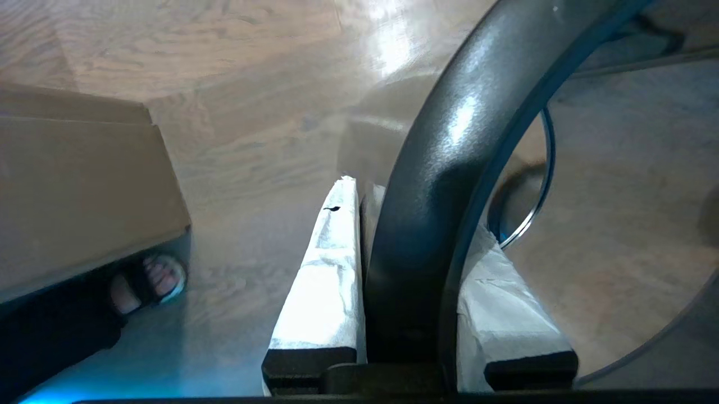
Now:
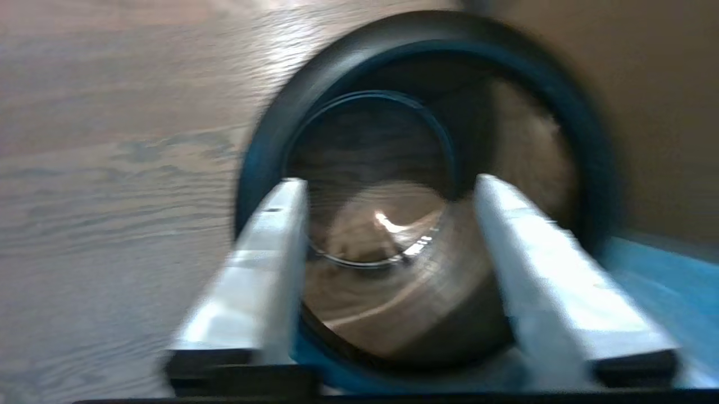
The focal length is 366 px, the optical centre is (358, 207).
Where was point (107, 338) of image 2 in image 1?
[296, 244]
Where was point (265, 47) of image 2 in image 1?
[377, 43]
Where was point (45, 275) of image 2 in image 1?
[261, 207]
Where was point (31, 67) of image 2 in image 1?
[246, 83]
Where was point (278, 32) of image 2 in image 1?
[385, 31]
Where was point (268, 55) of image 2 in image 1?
[379, 48]
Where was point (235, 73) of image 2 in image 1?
[360, 64]
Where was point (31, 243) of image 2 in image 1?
[253, 188]
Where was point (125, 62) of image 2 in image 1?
[295, 70]
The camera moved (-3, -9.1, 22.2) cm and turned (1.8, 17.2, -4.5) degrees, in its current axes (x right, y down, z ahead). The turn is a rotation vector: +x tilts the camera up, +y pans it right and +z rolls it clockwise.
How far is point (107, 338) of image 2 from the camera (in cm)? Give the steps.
In image 1: (296, 244)
Lens distortion: small
Without the rotation = (296, 244) rotated by (-1.8, -17.2, 4.5) degrees = (169, 250)
Shift in y = 250 − 338 = -88 px
Pixels from centre = 250 − 207 = 43 px
Depth = (focal length × move down − pixels from centre × move ahead) ÷ shift = (366 × (-9.1) − 43 × 22.2) ÷ (-88) = (-3330.6 − 954.6) ÷ (-88) = -4285.2 ÷ (-88) = 48.7 cm
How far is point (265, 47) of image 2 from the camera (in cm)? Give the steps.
In image 1: (377, 43)
Lens distortion: small
Without the rotation = (377, 43) rotated by (-1.8, -17.2, 4.5) degrees = (279, 50)
Shift in x = 279 − 265 = 14 px
Pixels from centre = 279 − 358 = -79 px
Depth = (focal length × move right − pixels from centre × move ahead) ÷ shift = (366 × (-3) − (-79) × 22.2) ÷ 14 = (-1098 − (-1753.8)) ÷ 14 = 655.8 ÷ 14 = 46.8 cm
